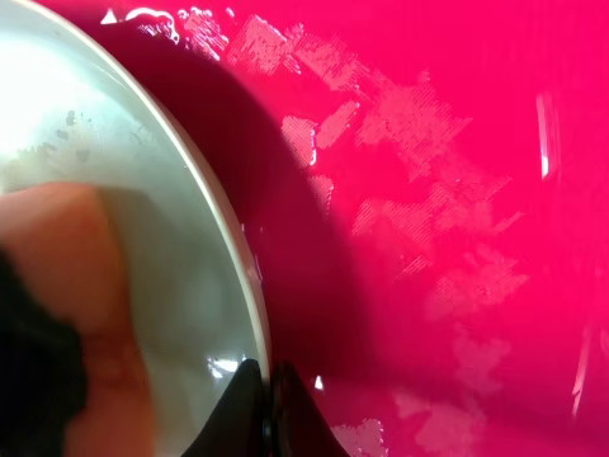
Question: For this image, determine the depth of the red tray at (437, 191).
Options: 12.9 cm | 8.7 cm | 19.1 cm
Answer: 8.7 cm

Question: Along the viewing direction, how far away is the spot at (256, 198)?
Options: 4.7 cm | 10.0 cm
Answer: 10.0 cm

Question: how far between the red tray at (437, 191) and the spot at (112, 174)
Options: 13.0 cm | 8.4 cm | 20.2 cm
Answer: 8.4 cm

Question: Not the pixel distance, the real one: how far is the spot at (376, 345) from the spot at (548, 422)?
Options: 6.4 cm | 3.6 cm
Answer: 3.6 cm

Question: Looking at this photo, what's the depth of the spot at (467, 370)?
Options: 9.1 cm | 12.8 cm | 6.5 cm
Answer: 9.1 cm

Question: Tell me the distance from the camera to the spot at (376, 345).
Options: 19.3 cm | 9.7 cm
Answer: 9.7 cm

Question: How far off is the spot at (199, 273) from the spot at (256, 198)?
Options: 1.4 cm | 2.5 cm
Answer: 2.5 cm

Question: Quick one: depth of the spot at (199, 273)?
Options: 4.9 cm | 10.5 cm | 22.2 cm | 47.1 cm
Answer: 10.5 cm

